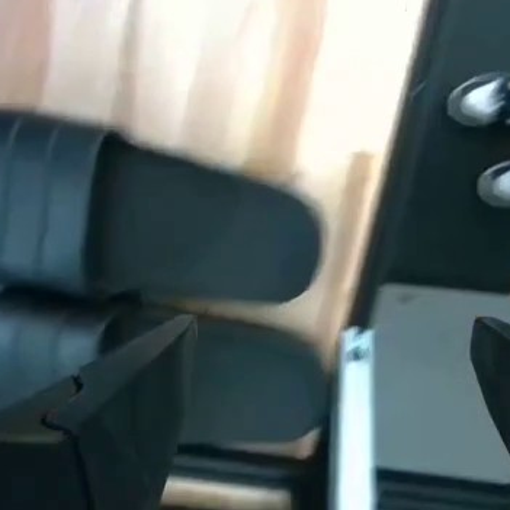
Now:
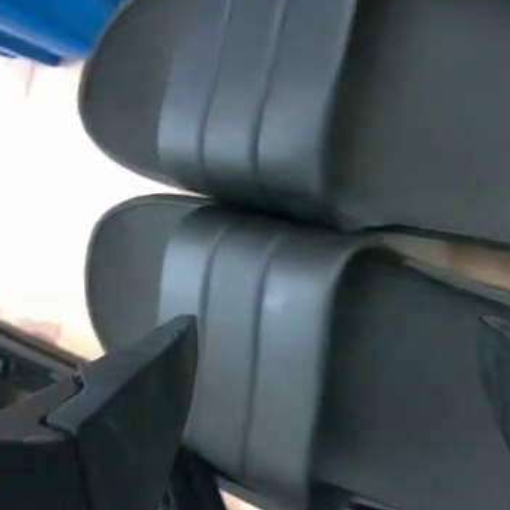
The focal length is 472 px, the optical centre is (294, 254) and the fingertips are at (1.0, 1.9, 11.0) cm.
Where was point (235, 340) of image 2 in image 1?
[39, 380]
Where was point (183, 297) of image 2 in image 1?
out of view
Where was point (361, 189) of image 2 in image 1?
[109, 271]
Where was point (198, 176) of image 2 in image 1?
out of view
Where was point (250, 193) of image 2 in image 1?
[30, 282]
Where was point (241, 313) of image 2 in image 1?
[43, 362]
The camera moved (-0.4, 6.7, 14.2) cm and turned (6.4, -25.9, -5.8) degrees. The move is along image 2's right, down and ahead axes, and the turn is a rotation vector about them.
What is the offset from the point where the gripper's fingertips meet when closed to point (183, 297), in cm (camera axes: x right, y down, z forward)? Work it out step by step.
In image 1: out of view, so can't triangulate
Depth: about 18.1 cm
Right of the camera = (x - centre x) * depth / focal length = (183 - 294) * 18.1 / 472 = -4.3 cm
Down from the camera = (y - centre y) * depth / focal length = (297 - 254) * 18.1 / 472 = 1.6 cm
Offset = (right, down, depth) - fingertips = (-4.3, 1.6, 18.1) - (1.0, 1.9, 11.0) = (-5.3, -0.3, 7.1) cm
Between the fingers? no
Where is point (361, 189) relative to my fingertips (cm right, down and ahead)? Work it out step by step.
In image 1: (109, 271)
Lens distortion: small
Corrected for the turn = (109, 271) rotated by (-6.4, 25.9, 5.8) degrees = (327, 315)
Parallax in y = 315 - 189 = 126 px
Pixels from centre = 315 - 254 = 61 px
Depth = (focal length * move down - pixels from centre * move ahead) / parallax = (472 * 6.7 - 61 * 14.2) / 126 = (3162.4 - 866.2) / 126 = 2296.2 / 126 = 18.2 cm
Right of the camera = (x - centre x) * depth / focal length = (361 - 294) * 18.2 / 472 = 2.6 cm
Down from the camera = (y - centre y) * depth / focal length = (189 - 254) * 18.2 / 472 = -2.5 cm
Offset = (right, down, depth) - fingertips = (2.6, -2.5, 18.2) - (1.0, 1.9, 11.0) = (1.6, -4.4, 7.2) cm
Between the fingers? no
